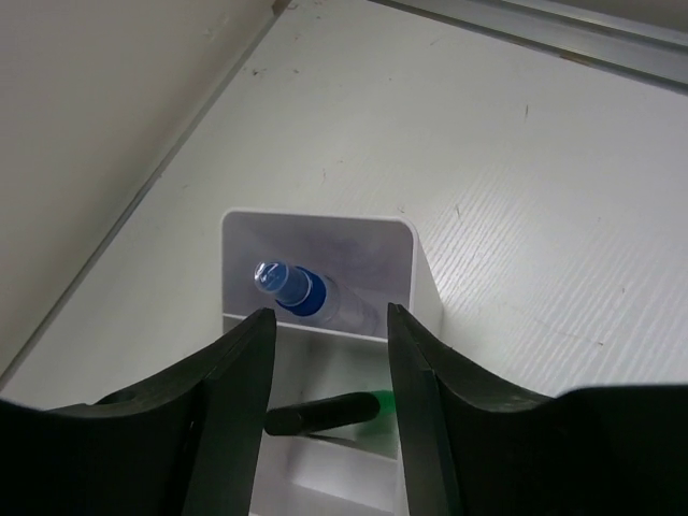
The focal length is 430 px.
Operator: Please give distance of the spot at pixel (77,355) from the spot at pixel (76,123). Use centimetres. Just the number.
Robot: 20.4
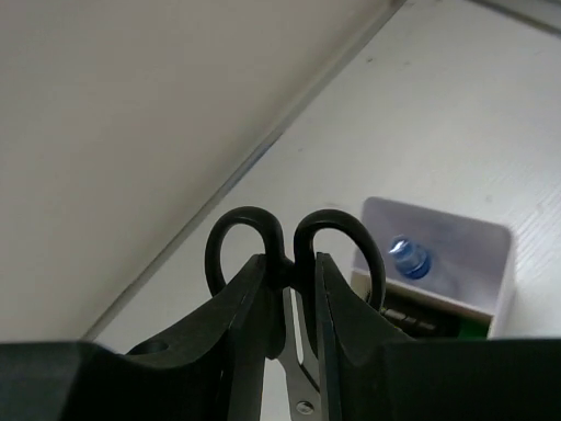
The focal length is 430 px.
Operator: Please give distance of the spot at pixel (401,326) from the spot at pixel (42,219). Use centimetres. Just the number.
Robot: 35.3
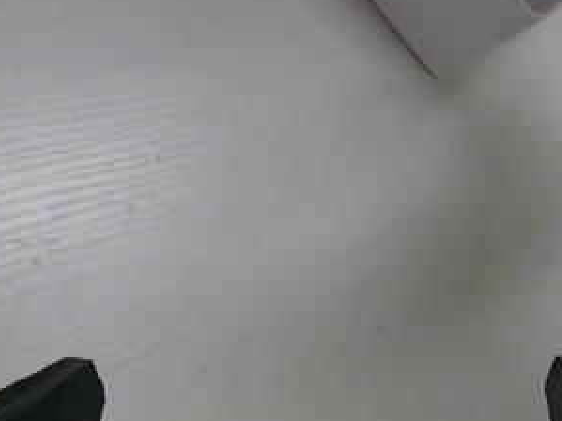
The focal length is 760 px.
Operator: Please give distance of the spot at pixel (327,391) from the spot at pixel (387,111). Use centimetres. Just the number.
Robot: 15.0
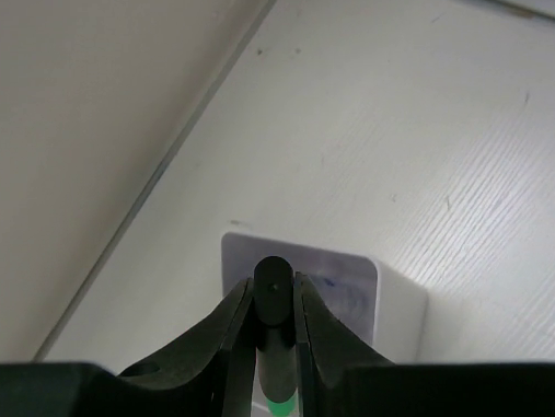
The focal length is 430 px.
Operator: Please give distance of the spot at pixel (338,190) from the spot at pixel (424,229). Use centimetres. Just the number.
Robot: 7.9
